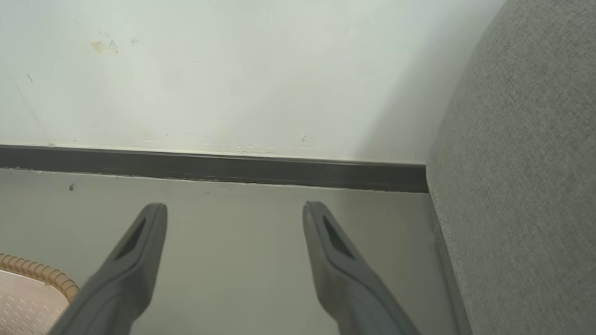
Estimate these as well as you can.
Estimate depth: the grey seat at x=571, y=205. A rough figure will do. 173mm.
I'd like the distance from the camera to the dark skirting board at x=149, y=162. A rough figure will do. 484mm.
Can you see whether pixel x=108, y=127 or pixel x=499, y=114 is farther from the camera? Pixel x=108, y=127.
Which is further off, pixel x=499, y=51 or pixel x=408, y=153? Pixel x=408, y=153.
